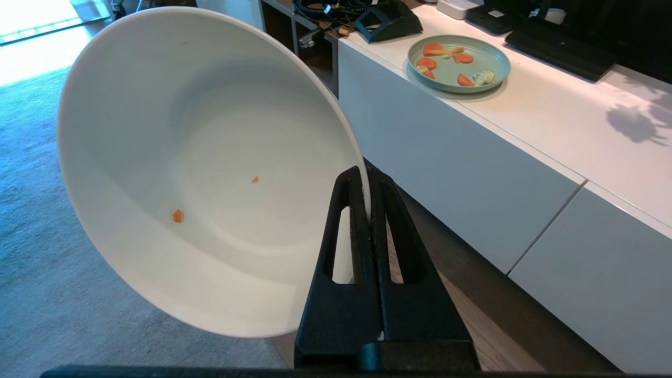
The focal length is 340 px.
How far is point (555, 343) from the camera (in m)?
0.75
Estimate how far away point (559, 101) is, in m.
0.61
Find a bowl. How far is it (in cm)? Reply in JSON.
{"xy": [491, 59], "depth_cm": 67.6}
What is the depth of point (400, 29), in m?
0.76
